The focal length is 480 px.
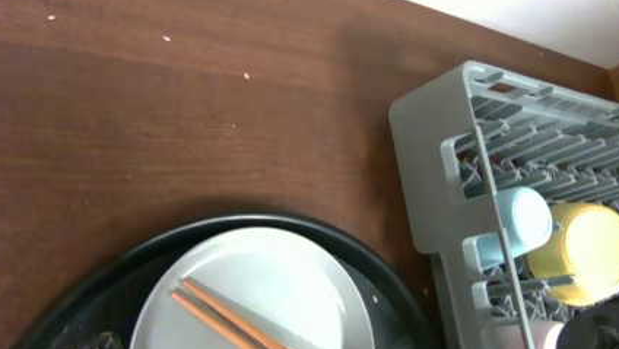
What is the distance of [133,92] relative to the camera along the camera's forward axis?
14.75 inches

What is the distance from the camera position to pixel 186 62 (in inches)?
15.99

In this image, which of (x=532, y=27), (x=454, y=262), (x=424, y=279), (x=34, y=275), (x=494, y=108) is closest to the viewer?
(x=34, y=275)

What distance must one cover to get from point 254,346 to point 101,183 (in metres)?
0.16

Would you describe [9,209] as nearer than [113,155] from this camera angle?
Yes

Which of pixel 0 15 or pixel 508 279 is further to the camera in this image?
pixel 508 279

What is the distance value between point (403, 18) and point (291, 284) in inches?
14.63

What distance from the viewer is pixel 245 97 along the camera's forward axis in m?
0.43

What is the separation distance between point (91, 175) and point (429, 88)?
31.2cm

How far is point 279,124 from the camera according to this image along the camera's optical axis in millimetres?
436

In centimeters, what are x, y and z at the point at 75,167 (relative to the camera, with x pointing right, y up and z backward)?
(-15.6, 0.5, -33.6)

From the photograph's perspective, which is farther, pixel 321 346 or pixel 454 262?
pixel 454 262

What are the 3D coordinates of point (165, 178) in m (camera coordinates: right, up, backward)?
(-0.106, -0.004, -0.365)

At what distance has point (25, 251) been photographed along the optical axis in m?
0.31

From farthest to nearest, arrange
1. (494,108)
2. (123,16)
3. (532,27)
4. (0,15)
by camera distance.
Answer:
(532,27) > (494,108) > (123,16) > (0,15)

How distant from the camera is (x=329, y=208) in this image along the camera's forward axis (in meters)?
0.43

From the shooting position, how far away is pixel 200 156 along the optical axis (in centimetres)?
38.5

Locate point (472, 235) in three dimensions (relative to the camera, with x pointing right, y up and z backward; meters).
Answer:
(0.148, -0.056, -0.415)

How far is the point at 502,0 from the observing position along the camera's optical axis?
2.064 ft

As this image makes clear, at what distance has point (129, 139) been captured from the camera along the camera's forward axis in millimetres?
361

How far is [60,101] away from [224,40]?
0.482 ft

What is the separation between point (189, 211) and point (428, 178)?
0.750ft

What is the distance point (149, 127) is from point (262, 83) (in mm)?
113
